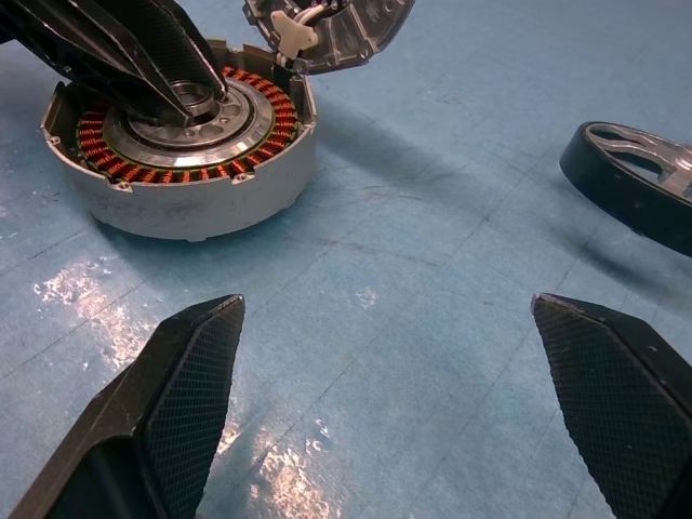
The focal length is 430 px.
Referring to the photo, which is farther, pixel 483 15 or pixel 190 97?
pixel 483 15

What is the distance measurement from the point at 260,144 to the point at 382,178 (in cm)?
6.1

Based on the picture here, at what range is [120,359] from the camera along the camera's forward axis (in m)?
0.133

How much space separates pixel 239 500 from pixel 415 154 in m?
0.163

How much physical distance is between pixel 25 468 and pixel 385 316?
113 mm

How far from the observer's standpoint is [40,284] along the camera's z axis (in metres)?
0.148

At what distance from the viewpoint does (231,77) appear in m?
0.182

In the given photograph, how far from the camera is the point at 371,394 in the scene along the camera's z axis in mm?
134

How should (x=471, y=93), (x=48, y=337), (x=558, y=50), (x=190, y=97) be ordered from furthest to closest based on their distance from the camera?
1. (x=558, y=50)
2. (x=471, y=93)
3. (x=190, y=97)
4. (x=48, y=337)

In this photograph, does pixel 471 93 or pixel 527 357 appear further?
pixel 471 93

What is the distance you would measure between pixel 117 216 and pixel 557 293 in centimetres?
16.2

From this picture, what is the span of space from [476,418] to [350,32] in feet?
0.461

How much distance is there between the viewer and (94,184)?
0.133 meters

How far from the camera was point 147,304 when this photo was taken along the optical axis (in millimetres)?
146

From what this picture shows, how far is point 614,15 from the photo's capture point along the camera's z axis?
0.328 m

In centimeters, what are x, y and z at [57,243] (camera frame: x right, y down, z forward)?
(-10.7, -0.6, 15.9)

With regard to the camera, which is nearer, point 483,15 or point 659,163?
point 659,163

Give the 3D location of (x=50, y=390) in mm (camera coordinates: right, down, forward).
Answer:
(-87, 39, 126)

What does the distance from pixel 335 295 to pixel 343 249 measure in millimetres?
22

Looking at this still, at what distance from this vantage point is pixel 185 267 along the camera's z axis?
15.7 cm

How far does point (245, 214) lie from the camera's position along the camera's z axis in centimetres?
15.0

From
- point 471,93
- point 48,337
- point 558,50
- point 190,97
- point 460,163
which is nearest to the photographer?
point 48,337

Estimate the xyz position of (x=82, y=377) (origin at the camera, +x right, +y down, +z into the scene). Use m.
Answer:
(-0.079, 0.036, 0.129)
